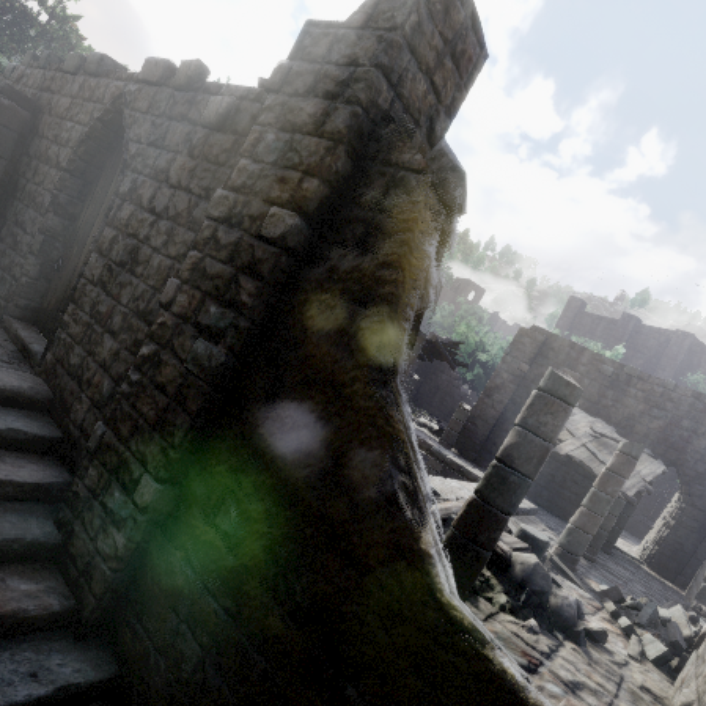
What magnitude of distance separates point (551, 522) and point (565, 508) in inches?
156

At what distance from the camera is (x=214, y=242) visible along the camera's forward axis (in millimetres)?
5233

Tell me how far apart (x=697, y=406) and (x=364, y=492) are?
801 inches

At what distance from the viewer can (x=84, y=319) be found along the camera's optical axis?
7072mm

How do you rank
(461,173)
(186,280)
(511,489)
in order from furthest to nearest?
(511,489), (186,280), (461,173)

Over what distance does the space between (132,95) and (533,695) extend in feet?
28.7

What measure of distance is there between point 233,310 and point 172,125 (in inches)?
143

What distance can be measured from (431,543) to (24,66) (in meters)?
13.1

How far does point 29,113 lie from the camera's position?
9.59m

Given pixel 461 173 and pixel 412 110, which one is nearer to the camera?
pixel 461 173

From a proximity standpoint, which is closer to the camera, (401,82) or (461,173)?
(461,173)

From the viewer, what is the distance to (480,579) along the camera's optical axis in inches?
299

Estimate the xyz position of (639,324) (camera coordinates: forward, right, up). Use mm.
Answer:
(41799, 23493, 2199)

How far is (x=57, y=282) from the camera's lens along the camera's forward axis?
865 centimetres

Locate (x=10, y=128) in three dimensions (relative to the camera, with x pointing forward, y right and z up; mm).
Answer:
(9471, -6336, 4129)

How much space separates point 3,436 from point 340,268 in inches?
183

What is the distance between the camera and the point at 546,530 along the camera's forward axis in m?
15.4

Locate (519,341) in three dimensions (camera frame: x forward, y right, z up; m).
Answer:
(23.31, 7.67, 0.44)

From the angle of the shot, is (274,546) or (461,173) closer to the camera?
(274,546)

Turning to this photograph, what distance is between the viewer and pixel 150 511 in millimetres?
4768

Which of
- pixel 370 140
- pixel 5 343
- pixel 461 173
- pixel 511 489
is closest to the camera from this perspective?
pixel 461 173

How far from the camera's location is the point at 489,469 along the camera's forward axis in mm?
6235

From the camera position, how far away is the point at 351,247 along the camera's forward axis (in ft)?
14.9
